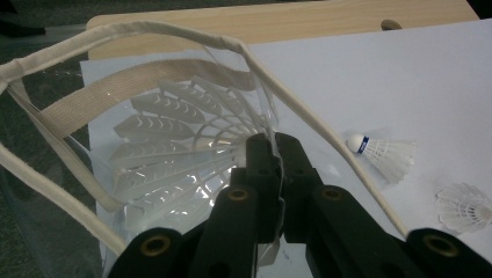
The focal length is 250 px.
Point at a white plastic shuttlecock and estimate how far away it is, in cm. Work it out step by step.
Position in the image: (463, 204)
Edge pixels: (461, 184), (466, 230)
Size in the image = √((466 − 461)² + (230 − 184)²) = 46 px
Real size ≈ 6.6 cm
Distance = focal length × real size / size in the image = 250 × 6.6 / 46 = 35.9 cm
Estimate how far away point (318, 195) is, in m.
0.072
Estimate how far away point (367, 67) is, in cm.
42.4
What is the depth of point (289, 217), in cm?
8.0
